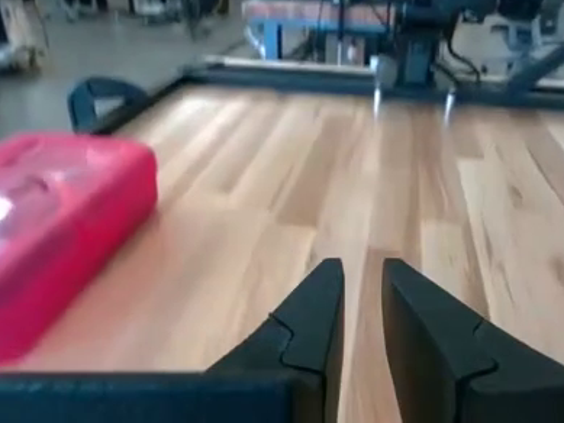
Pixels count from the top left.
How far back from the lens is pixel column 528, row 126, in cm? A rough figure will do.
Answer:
60 centimeters
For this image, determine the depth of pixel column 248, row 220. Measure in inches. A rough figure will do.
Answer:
16 inches
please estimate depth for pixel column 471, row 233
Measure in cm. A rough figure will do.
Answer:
39 centimeters
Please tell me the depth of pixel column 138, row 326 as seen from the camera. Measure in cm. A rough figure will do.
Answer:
31 centimeters
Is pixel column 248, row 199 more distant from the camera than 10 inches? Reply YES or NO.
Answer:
YES
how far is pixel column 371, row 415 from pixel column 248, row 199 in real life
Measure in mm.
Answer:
246 millimeters
